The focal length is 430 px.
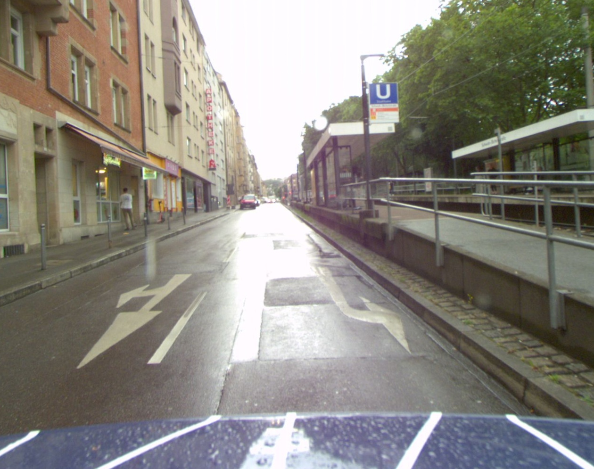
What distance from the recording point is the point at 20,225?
1128 centimetres

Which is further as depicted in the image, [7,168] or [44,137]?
[44,137]

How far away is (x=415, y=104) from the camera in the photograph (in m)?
32.3

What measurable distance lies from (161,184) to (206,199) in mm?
16966

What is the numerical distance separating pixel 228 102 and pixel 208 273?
214ft

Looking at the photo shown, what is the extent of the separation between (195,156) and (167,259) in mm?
25279

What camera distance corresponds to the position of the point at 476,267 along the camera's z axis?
5.28 m

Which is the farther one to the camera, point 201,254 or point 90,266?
point 201,254

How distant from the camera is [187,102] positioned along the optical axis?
108ft

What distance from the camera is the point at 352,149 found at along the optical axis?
1755cm

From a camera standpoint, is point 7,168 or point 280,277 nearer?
point 280,277

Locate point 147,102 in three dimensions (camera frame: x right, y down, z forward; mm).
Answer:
(-8226, -7299, 22895)

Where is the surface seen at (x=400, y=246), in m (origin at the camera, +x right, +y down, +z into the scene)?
(1.83, 0.18, 7.69)

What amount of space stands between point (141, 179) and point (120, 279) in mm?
13603

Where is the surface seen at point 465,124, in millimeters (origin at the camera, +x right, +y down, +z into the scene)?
(13678, -9061, 34509)

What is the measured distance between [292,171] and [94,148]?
112 feet

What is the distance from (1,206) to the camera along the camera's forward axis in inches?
435

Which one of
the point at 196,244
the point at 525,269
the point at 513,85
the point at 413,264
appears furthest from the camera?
the point at 513,85

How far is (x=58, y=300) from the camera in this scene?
734 cm

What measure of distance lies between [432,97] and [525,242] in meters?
25.0

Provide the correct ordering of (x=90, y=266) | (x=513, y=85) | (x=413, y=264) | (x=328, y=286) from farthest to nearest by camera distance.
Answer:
(x=513, y=85)
(x=90, y=266)
(x=328, y=286)
(x=413, y=264)

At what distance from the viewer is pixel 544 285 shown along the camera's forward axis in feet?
13.3

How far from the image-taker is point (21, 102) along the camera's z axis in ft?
37.3
